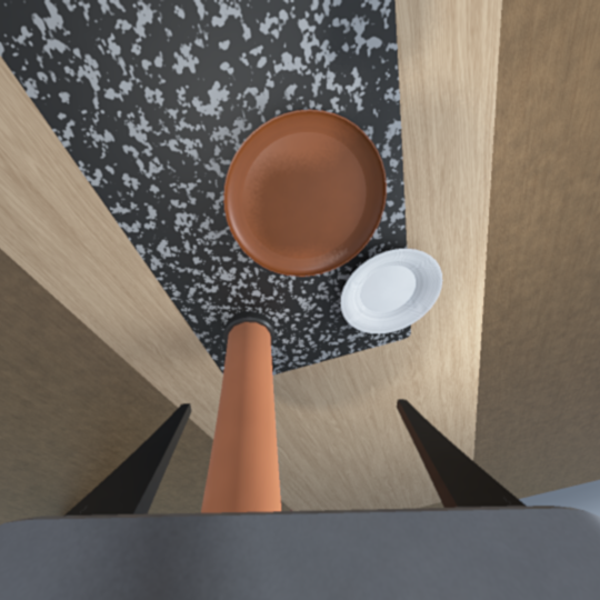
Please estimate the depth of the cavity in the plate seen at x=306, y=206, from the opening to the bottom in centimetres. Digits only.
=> 1.5
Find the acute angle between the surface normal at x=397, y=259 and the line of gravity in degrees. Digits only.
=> 24
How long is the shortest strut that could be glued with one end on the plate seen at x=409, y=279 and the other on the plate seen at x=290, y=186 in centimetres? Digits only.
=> 2.0
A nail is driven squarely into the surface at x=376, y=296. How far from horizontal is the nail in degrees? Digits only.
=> 90
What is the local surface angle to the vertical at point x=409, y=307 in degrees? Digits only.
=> 67
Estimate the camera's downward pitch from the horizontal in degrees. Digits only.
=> 53
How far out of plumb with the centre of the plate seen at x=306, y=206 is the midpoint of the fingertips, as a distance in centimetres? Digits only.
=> 4.9
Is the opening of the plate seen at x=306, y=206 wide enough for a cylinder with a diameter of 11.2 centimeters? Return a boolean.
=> True
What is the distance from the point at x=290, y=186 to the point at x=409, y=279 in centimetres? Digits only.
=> 25.5
